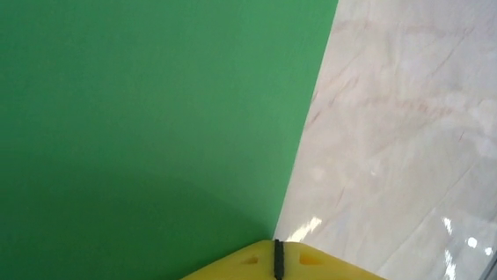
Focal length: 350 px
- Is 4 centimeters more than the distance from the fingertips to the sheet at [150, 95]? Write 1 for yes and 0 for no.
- 0
